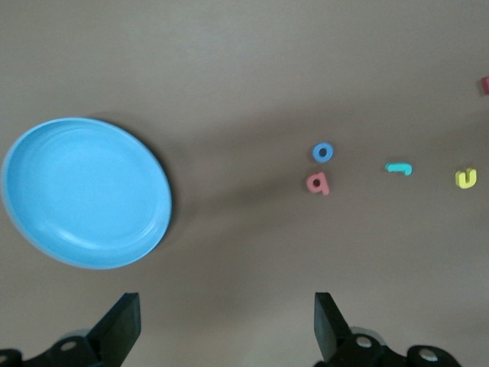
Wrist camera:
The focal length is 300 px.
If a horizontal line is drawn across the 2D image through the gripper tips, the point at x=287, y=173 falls above it.
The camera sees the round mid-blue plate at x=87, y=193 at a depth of 37.7 cm.
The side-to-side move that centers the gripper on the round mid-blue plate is 19.4 cm left.
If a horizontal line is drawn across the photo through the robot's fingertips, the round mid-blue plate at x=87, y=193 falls above it.
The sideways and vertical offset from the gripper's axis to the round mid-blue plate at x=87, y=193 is 19.4 cm left and 3.5 cm up.
